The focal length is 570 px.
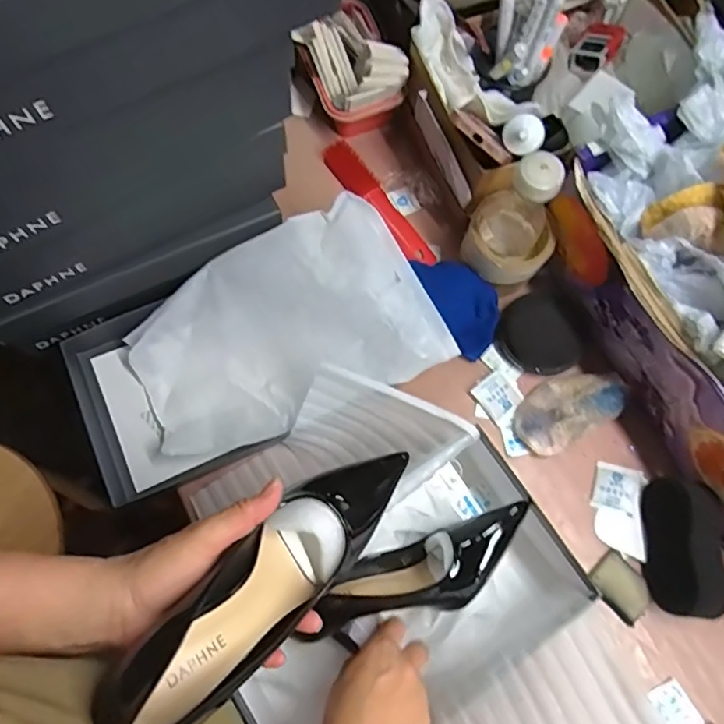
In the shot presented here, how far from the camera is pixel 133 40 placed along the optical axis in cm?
33.1

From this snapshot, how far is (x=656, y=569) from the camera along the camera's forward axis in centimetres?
56.5

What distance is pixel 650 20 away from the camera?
26.53 inches

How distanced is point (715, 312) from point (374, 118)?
0.427m

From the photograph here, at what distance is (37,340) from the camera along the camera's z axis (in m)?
0.581

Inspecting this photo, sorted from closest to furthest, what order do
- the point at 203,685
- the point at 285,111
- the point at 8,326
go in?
the point at 203,685 → the point at 285,111 → the point at 8,326

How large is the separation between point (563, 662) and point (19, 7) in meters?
0.563

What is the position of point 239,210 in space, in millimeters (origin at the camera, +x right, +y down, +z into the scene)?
(-125, -155, 581)

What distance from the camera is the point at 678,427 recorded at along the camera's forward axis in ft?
1.866

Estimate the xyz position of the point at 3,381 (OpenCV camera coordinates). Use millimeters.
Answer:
(-773, 42, 1226)

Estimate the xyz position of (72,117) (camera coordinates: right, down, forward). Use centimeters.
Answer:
(-18.3, -15.4, 35.9)

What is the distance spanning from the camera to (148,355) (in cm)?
59.1

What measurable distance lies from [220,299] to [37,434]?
0.841m

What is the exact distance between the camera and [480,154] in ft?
1.907

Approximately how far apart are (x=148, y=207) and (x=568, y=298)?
434 mm

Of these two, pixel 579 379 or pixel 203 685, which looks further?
pixel 579 379

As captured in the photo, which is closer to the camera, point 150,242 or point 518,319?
point 150,242

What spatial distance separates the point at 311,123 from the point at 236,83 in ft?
1.026

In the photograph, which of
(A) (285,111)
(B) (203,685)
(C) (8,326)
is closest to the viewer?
(B) (203,685)

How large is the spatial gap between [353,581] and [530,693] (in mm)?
171

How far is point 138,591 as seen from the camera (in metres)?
0.334

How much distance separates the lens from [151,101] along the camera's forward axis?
38.2 cm

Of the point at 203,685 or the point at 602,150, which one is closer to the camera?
the point at 203,685
